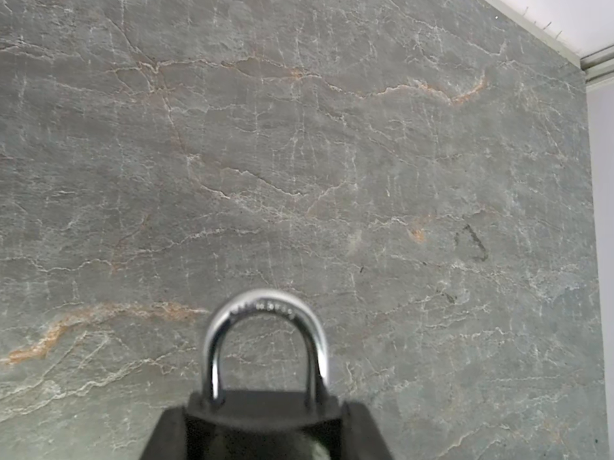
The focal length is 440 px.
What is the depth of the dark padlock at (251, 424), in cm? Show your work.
Real size ≈ 3.0 cm
Endpoints: (187, 426), (339, 423)
Apparent size = √((339 − 187)² + (426 − 423)²) = 152 px
Distance = focal length × real size / apparent size = 440 × 3.0 / 152 = 8.7 cm
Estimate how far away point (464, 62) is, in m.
0.500
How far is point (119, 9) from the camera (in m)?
0.321
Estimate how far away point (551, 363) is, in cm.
47.0
